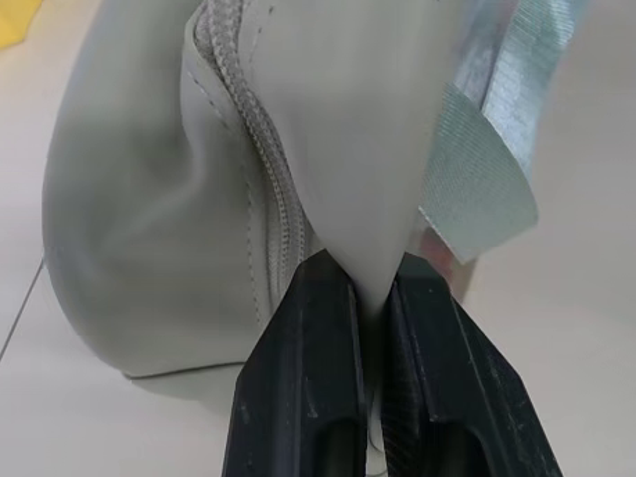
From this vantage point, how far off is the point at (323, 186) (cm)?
7.8 centimeters
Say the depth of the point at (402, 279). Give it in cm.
7.6 centimeters
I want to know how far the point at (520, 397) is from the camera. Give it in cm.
6.4 centimeters
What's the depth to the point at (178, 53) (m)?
0.097 meters
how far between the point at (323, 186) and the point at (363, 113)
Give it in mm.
12 millimeters
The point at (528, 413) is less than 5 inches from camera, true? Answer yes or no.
yes
